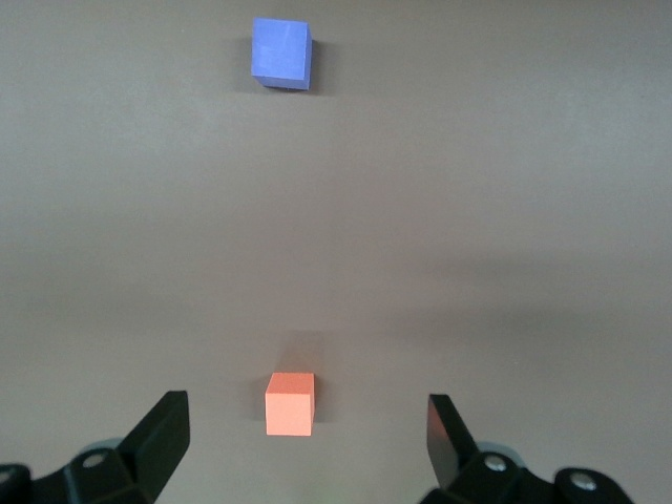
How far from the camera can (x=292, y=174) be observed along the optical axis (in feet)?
1.750

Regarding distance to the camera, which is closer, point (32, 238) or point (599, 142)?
point (599, 142)

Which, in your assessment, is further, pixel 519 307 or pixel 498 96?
pixel 519 307

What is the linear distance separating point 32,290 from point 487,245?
25.18 inches

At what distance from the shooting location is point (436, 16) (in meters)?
0.491

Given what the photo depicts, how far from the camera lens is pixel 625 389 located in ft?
1.937

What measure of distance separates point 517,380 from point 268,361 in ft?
1.194

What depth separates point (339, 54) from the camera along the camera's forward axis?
0.502m

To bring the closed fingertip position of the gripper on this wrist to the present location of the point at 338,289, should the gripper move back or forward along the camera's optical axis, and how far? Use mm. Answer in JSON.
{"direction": "forward", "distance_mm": 401}

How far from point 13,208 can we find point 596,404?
874 mm

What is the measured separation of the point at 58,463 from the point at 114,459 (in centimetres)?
70.1

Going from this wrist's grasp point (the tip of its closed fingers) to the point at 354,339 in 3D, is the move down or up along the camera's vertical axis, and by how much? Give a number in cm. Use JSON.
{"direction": "down", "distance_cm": 6.3}

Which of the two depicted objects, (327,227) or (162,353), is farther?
(162,353)

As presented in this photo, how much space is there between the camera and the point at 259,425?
2.007 feet

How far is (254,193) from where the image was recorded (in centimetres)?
53.9

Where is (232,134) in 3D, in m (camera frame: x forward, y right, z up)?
(0.524, -0.137, 0.153)

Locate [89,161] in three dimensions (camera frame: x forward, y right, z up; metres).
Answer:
(0.532, -0.329, 0.122)

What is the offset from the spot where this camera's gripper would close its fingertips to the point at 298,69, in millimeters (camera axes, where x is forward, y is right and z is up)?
(288, -34, 265)

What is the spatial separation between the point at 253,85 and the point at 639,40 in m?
0.479

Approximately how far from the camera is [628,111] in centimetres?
51.1

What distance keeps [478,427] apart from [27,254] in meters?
0.694

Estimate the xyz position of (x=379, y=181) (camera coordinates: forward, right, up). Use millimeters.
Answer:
(533, 54, 95)

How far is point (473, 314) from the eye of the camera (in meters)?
0.570

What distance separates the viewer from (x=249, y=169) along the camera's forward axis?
0.532 metres

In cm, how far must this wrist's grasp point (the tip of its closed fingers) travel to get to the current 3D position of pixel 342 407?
47.2
